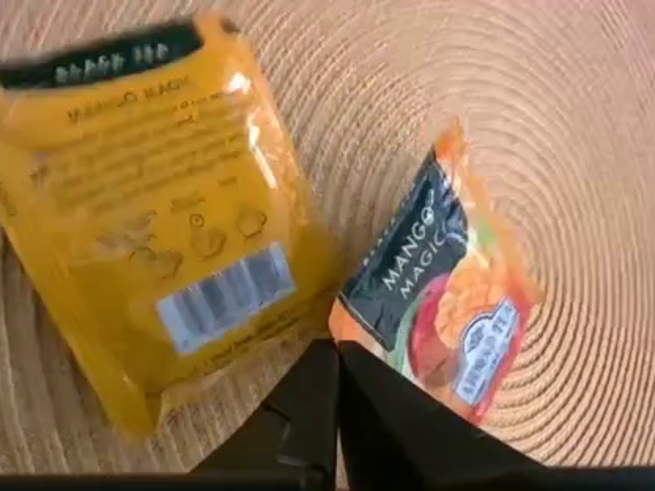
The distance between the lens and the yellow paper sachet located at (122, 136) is 97 mm.
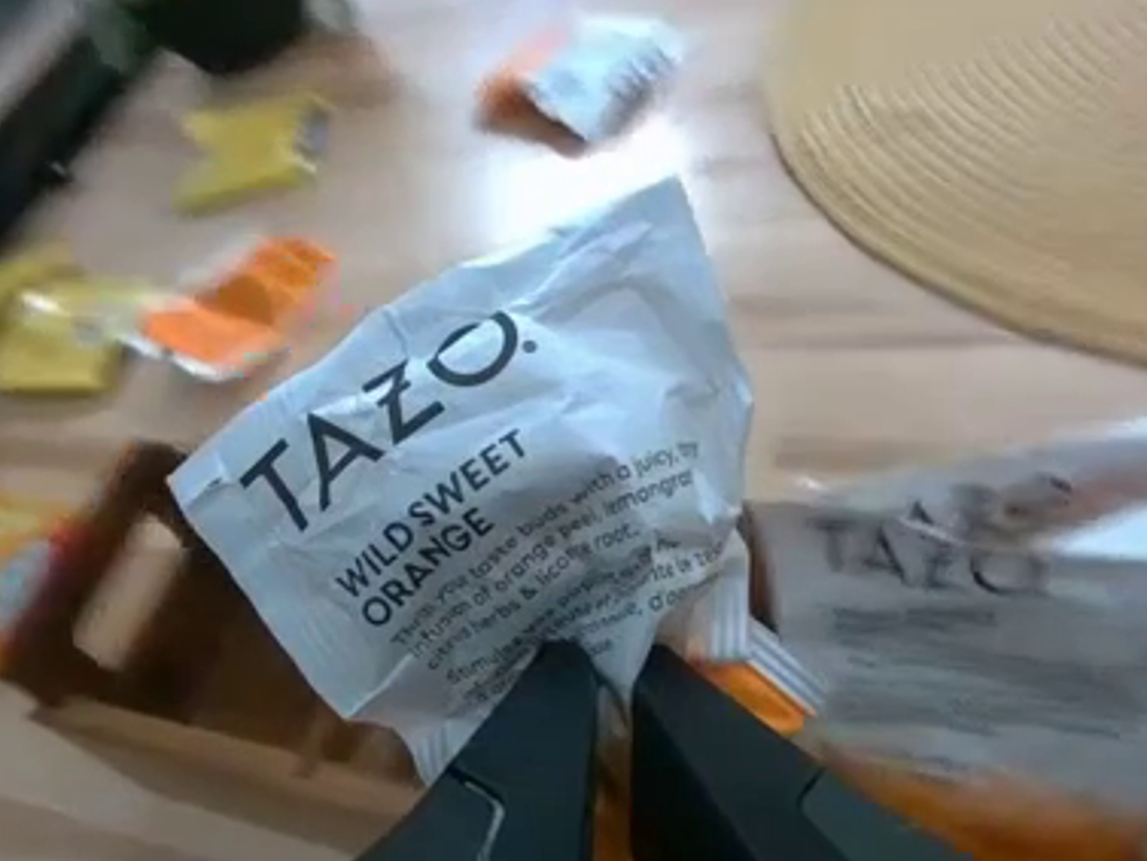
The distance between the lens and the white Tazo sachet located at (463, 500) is 100 mm.
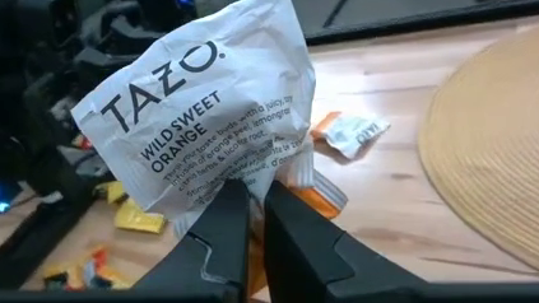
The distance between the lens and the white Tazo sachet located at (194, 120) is 101 mm.
